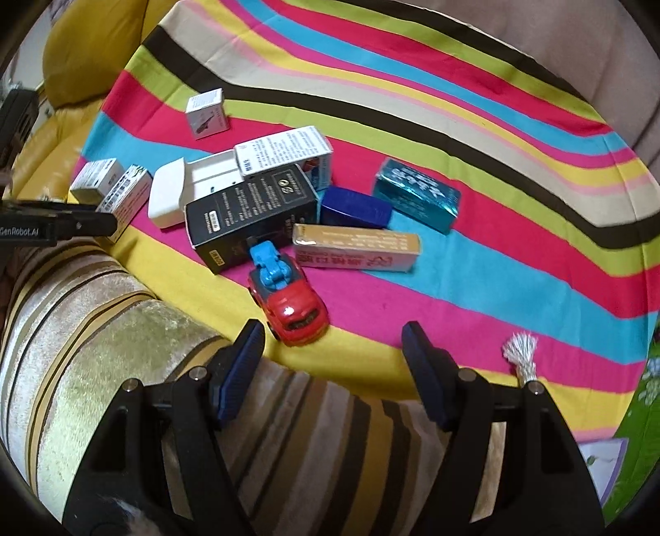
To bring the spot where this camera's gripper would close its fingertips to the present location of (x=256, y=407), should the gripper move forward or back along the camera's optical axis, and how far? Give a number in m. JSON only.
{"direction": "back", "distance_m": 0.045}

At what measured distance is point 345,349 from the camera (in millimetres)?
148

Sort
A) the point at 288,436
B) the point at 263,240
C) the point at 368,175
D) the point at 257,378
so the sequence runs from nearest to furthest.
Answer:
the point at 288,436
the point at 257,378
the point at 263,240
the point at 368,175

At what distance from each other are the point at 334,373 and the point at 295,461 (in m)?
0.075

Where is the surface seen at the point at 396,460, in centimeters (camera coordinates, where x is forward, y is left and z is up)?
(7.2, -2.4, -7.7)

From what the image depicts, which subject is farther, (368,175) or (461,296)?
(368,175)

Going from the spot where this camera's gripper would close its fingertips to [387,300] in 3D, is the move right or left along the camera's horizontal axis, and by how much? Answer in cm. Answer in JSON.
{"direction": "right", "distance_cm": 3.4}

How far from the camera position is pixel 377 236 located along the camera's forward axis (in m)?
0.151

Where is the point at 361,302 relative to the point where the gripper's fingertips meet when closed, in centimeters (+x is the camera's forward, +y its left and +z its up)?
(3.4, -1.7, 0.8)

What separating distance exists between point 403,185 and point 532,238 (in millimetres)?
158

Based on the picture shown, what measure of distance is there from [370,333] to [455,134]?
10.61 inches

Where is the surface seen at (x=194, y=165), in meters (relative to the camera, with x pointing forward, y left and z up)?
(0.194, 0.126, 0.084)

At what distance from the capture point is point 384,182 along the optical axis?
180mm

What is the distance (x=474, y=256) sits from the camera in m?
0.185

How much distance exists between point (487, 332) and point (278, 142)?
0.208 metres

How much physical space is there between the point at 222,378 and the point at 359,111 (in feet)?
0.987

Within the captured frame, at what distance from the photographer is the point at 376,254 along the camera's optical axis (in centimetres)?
15.2

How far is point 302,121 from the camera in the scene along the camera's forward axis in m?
0.251

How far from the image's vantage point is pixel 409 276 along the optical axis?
173mm

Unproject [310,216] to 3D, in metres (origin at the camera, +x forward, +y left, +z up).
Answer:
(0.160, 0.014, 0.026)

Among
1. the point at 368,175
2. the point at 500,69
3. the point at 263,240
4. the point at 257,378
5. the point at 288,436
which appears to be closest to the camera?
the point at 288,436

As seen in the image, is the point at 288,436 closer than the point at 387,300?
Yes

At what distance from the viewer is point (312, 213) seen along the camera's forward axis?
0.518 ft

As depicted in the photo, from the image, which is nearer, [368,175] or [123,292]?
[123,292]

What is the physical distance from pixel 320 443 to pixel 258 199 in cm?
13.2

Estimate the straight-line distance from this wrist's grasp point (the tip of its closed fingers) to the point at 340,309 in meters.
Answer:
0.031

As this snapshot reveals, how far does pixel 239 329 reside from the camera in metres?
0.148
